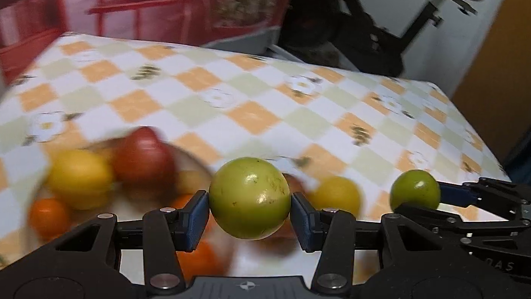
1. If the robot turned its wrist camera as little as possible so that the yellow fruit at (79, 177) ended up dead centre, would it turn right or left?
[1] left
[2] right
1
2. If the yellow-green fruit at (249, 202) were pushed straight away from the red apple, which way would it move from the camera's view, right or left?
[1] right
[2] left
1
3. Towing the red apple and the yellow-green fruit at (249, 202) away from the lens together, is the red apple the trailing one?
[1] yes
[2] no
2
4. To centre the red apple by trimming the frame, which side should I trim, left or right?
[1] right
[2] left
1
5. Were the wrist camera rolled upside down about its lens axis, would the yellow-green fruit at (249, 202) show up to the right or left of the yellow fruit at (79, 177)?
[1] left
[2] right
1
